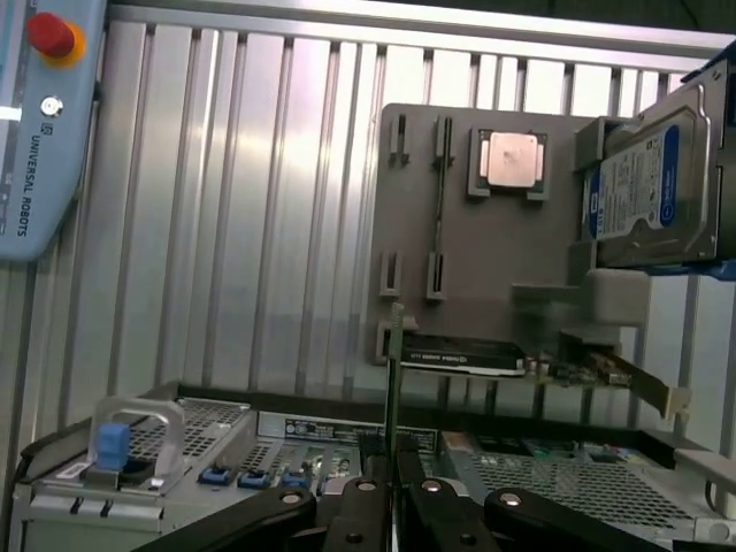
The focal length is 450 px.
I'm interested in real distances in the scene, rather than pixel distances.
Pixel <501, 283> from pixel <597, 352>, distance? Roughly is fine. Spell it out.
nine centimetres

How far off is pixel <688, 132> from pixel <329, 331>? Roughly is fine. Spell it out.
twenty-eight centimetres

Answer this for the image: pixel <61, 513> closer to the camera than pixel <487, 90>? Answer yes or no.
yes

